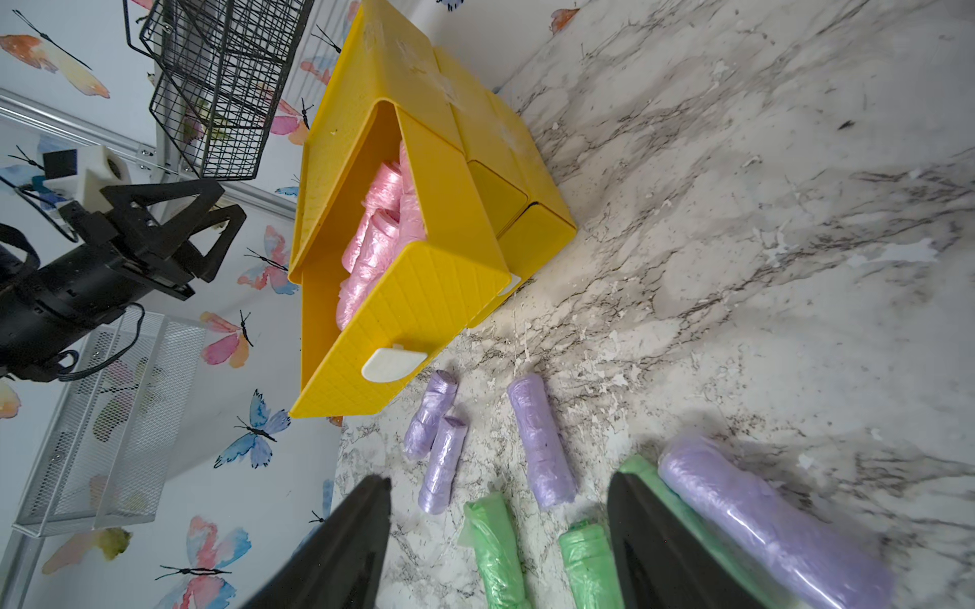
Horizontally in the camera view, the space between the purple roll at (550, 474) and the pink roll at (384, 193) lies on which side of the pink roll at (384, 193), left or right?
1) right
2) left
1
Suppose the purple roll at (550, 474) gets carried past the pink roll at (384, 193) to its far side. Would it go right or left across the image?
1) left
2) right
1
